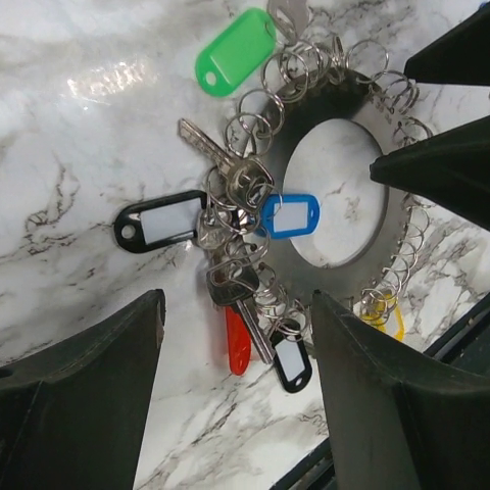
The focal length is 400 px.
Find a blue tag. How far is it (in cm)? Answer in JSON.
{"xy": [293, 216], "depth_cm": 21.3}
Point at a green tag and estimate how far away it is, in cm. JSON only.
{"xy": [247, 41], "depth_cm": 18.6}
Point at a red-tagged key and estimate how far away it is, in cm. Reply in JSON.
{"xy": [236, 331], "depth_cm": 20.2}
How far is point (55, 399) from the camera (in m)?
0.068
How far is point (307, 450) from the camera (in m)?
0.261
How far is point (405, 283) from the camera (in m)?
0.290
